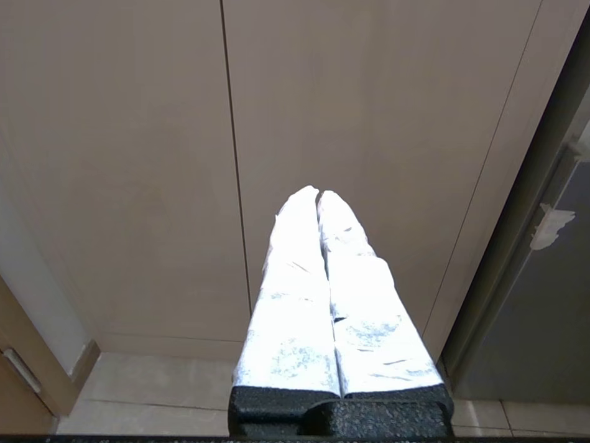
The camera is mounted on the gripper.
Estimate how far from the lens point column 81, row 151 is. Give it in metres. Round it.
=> It's about 0.76 metres away.
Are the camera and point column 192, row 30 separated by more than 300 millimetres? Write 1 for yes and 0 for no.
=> 1
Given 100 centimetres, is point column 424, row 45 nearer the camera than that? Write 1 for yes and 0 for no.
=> 1
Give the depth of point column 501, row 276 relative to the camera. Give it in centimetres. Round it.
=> 87 centimetres from the camera.
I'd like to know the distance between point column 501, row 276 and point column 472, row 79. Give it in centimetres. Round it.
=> Approximately 42 centimetres.
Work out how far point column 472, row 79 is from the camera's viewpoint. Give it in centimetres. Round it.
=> I'd say 66 centimetres.
